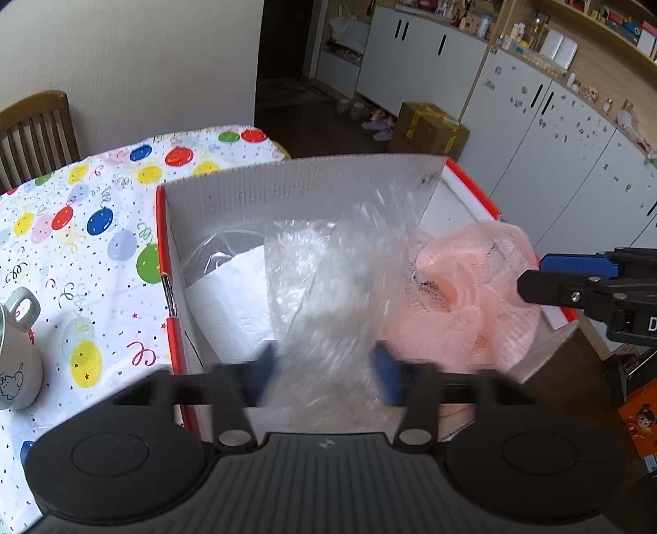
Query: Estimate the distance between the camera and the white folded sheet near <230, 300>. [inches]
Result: It's about 8.5 inches away.
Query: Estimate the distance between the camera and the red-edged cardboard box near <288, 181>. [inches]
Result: Depth: 9.4 inches.
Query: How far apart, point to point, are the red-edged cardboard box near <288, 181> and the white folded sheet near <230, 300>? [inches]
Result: Somewhere around 4.1 inches.
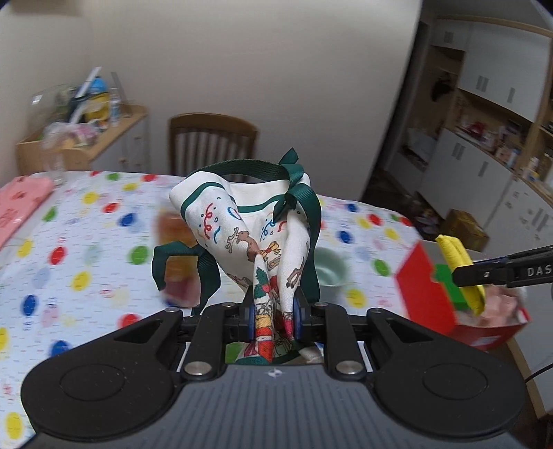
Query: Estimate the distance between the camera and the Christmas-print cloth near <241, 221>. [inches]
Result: It's about 5.6 inches away.
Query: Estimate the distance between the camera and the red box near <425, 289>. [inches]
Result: Depth: 15.3 inches.
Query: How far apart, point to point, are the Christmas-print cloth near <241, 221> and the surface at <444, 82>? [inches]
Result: Somewhere around 129.1 inches.
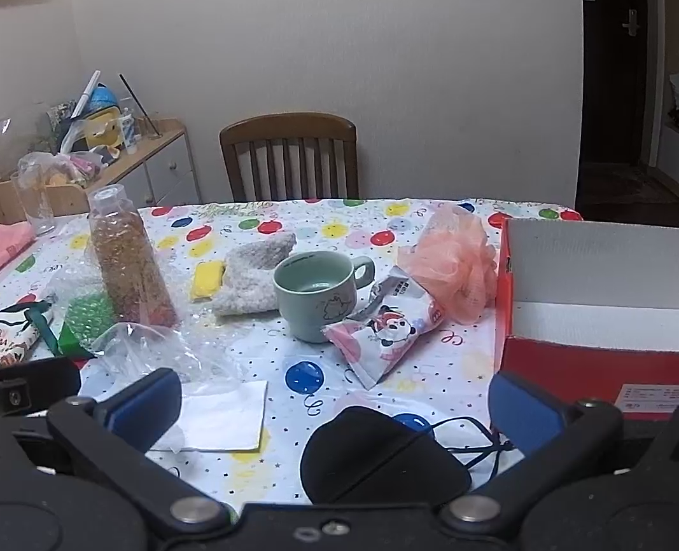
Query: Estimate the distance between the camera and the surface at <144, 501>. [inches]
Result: It's about 2.4 inches away.
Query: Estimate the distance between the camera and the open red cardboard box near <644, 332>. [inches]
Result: Depth: 17.4 inches.
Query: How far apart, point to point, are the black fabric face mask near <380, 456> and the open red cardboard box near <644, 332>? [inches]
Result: Somewhere around 12.9 inches.
